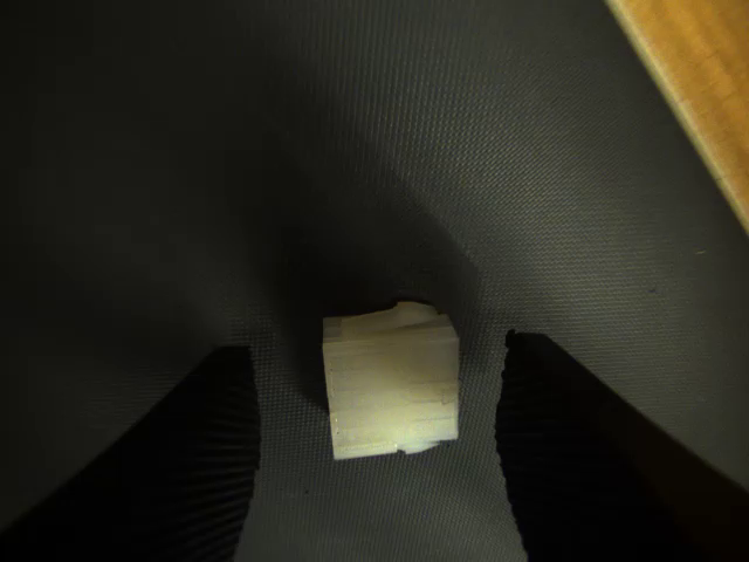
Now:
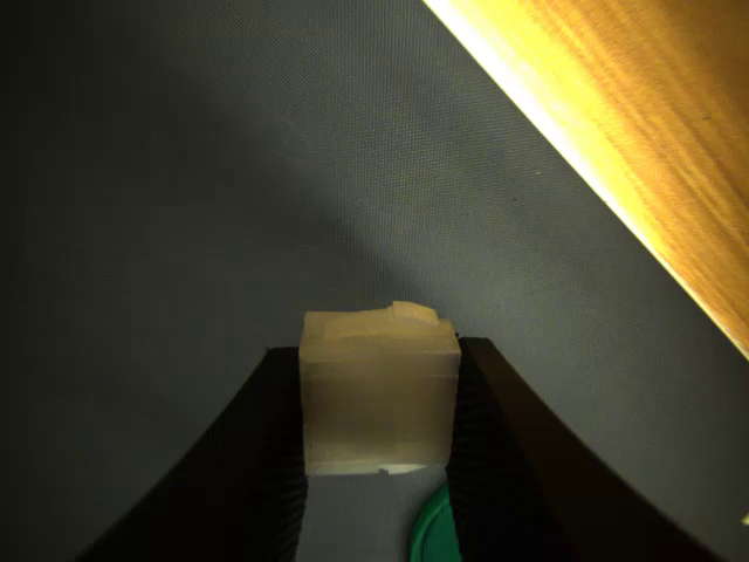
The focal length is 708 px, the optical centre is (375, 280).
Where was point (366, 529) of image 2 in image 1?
out of view
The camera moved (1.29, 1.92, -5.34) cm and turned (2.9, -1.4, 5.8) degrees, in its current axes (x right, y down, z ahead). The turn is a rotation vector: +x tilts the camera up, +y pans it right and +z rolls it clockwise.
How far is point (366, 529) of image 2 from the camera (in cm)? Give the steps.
Match in image 1: out of view, so can't triangulate
Depth by eye ≈ 22.6 cm
